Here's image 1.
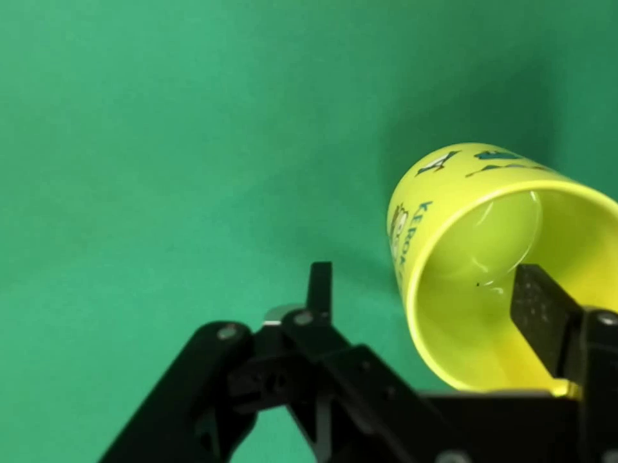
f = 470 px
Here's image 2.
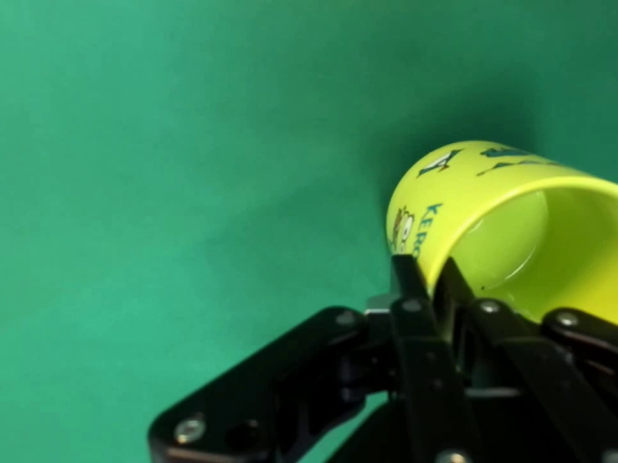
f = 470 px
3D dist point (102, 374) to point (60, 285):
2.1 inches
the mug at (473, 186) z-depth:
6.3 inches
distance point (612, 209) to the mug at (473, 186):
2.1 inches
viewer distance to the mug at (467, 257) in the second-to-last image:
9.5 inches
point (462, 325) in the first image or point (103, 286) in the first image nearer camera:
point (462, 325) in the first image
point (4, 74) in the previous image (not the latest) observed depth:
9.4 inches
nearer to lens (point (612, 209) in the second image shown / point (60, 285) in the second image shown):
point (612, 209) in the second image shown
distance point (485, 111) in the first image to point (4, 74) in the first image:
9.2 inches
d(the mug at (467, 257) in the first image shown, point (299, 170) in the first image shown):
3.9 inches
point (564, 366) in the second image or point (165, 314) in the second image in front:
point (564, 366) in the second image
